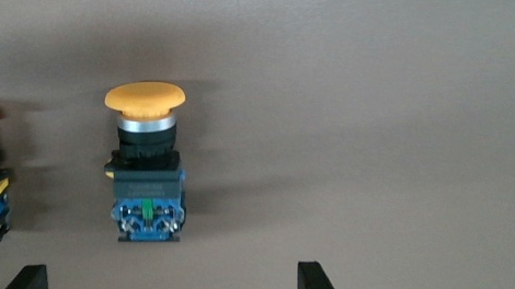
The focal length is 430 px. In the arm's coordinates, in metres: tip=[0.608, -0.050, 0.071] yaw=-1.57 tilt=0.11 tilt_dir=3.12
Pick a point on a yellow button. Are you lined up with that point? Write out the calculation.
Yellow button: at (147, 164)
Going straight down, the gripper lands at: (178, 212)
Error right in the image ≈ -0.015 m
Error up in the image ≈ 0.025 m
Image right, in the arm's axes = (cos(yaw), sin(yaw)) = (cos(-1.57), sin(-1.57)) = (0.001, -1.000)
Image up, in the arm's axes = (-sin(yaw), cos(yaw)) = (1.000, 0.001)
Move = error right × image right + error up × image up = -0.015 × (0.001, -1.000) + 0.025 × (1.000, 0.001) = (0.025, 0.015) m
New position = tip + move = (0.608, -0.050) + (0.025, 0.015) = (0.633, -0.035) m
Distance to move = √(0.025² + 0.015²) = 0.029 m
Lined up (within 0.02 m)? 0.029 ≥ 0.02, so no
